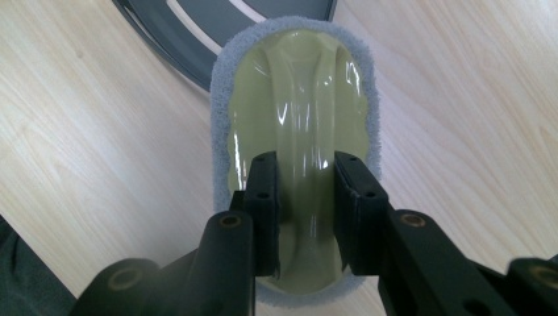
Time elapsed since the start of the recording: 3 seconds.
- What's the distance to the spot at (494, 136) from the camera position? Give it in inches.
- 9.8 in
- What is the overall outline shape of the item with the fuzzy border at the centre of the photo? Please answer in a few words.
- An elongated oval
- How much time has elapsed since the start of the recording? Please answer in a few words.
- 3 seconds
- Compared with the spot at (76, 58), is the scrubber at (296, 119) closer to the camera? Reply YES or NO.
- YES
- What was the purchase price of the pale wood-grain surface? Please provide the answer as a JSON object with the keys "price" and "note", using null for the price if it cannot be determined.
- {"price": null, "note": "The price cannot be determined from the photo."}
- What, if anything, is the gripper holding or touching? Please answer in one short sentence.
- The gripper is grasping the glossy olive-green handle of a scrubber.
